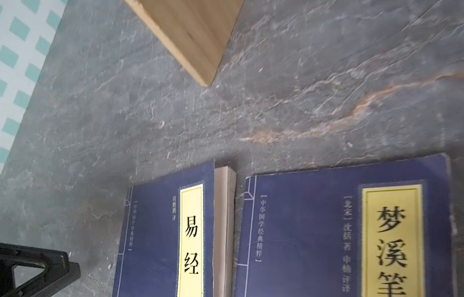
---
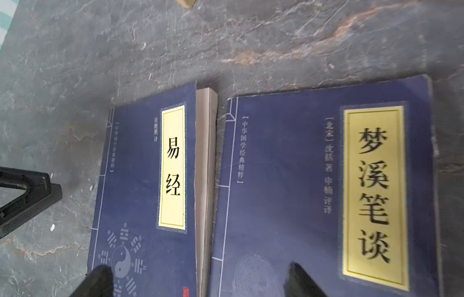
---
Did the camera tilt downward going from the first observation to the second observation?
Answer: Yes.
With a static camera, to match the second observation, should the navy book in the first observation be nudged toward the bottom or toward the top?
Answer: Toward the top.
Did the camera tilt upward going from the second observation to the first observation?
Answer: Yes.
